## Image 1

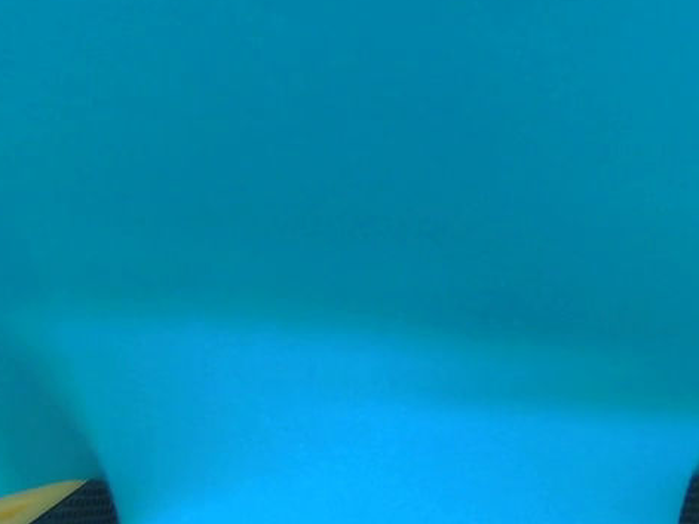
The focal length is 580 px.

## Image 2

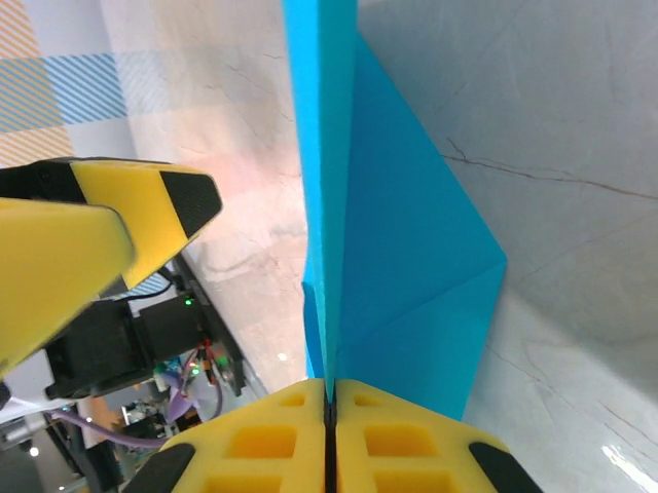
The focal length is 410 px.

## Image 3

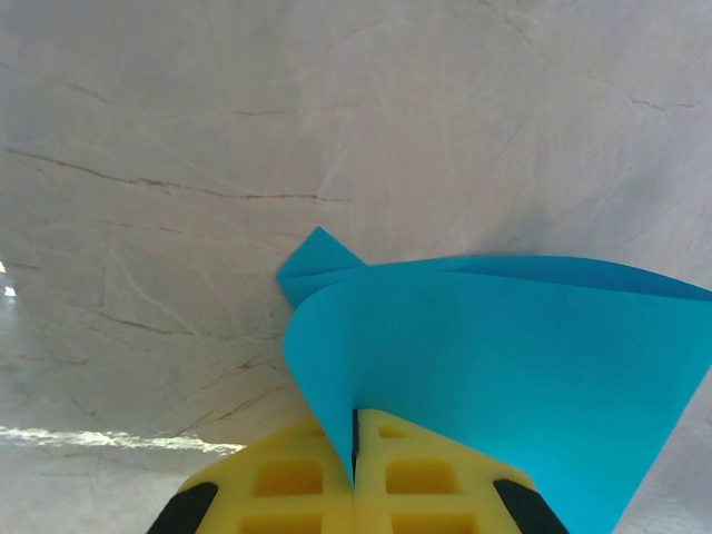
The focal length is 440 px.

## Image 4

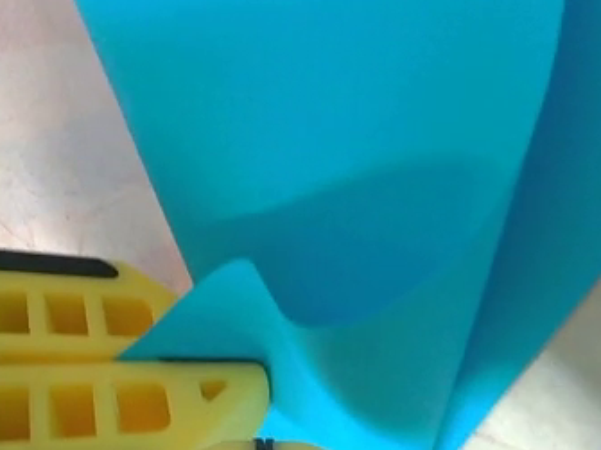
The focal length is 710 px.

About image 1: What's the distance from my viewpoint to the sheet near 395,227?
73mm.
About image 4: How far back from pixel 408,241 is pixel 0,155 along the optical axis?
113mm.
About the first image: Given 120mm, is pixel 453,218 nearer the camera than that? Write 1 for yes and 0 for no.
1
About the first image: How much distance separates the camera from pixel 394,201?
71mm.
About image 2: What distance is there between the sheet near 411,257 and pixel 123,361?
364mm.
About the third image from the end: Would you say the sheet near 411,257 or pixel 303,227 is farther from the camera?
Pixel 303,227.
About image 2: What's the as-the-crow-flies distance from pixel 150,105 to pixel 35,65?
238mm.
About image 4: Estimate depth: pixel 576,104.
81mm.
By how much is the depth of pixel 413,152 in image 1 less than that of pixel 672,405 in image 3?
26mm.
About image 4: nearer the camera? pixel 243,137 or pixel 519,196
Pixel 519,196.
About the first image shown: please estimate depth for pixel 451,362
80mm.
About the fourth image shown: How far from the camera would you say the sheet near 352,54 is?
101mm.
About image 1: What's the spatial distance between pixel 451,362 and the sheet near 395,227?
21mm.
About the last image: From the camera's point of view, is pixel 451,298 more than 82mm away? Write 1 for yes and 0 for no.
1
